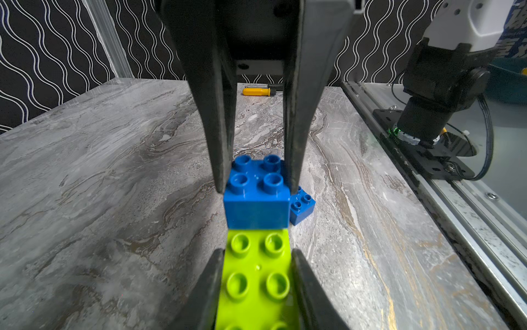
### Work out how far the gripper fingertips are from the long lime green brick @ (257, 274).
0.019 m

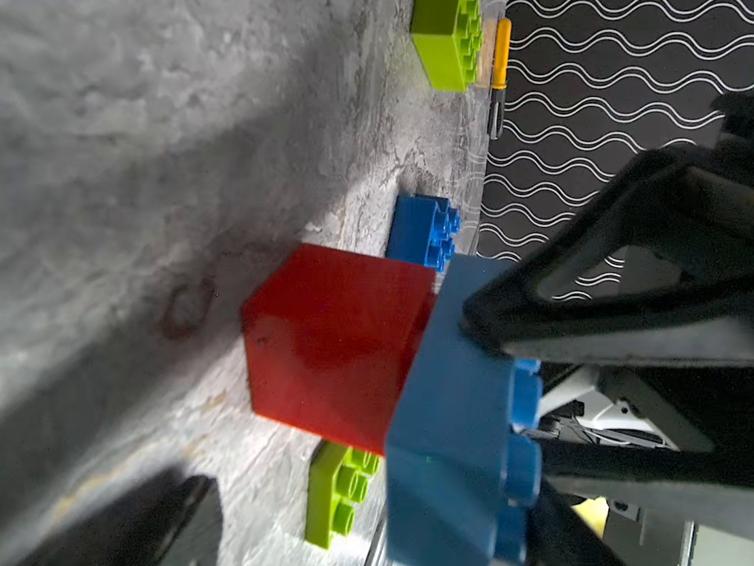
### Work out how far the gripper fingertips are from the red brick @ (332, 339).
0.032 m

